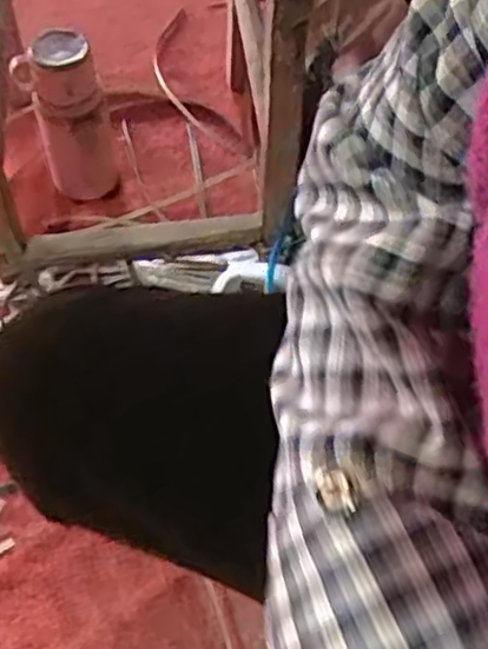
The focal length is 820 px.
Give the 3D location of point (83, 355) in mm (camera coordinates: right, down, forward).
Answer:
(-94, 18, 489)

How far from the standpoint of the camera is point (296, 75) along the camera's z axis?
0.74 meters

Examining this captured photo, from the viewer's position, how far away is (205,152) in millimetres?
1078

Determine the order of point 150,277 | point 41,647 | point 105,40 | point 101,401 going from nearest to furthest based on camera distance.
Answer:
point 101,401 < point 41,647 < point 150,277 < point 105,40

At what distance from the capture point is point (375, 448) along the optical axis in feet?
0.88

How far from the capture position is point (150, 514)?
18.85 inches

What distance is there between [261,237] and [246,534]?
1.684 feet

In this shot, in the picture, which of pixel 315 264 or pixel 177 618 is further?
pixel 177 618

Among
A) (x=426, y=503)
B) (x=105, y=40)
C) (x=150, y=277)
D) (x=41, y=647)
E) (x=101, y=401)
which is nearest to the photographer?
(x=426, y=503)

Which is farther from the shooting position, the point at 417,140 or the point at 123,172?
the point at 123,172

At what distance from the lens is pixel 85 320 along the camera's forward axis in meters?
0.49

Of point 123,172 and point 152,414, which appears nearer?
point 152,414

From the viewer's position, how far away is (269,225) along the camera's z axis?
931mm

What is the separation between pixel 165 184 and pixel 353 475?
846 millimetres

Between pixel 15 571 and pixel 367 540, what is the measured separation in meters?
0.62

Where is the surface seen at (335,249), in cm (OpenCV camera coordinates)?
(3.2, -2.6, 28.1)

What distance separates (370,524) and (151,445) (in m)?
0.25

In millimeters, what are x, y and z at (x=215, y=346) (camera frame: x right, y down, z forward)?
(-18, 13, 507)

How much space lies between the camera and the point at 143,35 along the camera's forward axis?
3.982 feet

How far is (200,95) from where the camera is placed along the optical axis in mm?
1142

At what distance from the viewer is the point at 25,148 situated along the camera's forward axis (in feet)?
3.73

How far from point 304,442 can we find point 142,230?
0.68 meters

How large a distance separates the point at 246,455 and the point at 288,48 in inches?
15.53
